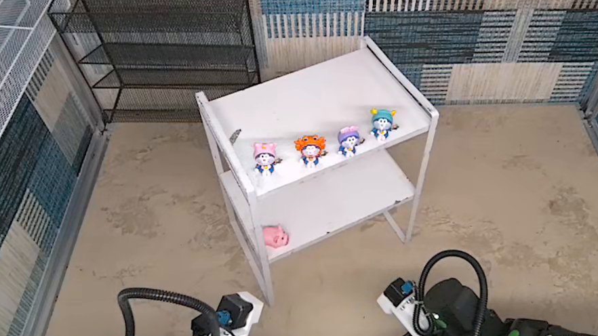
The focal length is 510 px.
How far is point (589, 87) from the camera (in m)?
1.230
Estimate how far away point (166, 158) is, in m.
1.162
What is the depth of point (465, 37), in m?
1.135
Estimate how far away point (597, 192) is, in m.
1.086
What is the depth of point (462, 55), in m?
1.174
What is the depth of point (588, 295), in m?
0.936
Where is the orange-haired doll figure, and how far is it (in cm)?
(310, 148), 67.1 cm
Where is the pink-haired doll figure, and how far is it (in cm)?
(264, 158), 66.4 cm
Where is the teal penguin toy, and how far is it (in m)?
(382, 120), 0.701 m
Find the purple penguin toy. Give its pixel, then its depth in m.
(348, 137), 0.681 m
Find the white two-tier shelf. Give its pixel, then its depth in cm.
(313, 149), 67.2 cm
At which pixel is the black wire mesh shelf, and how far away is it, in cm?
(146, 43), 111.9 cm
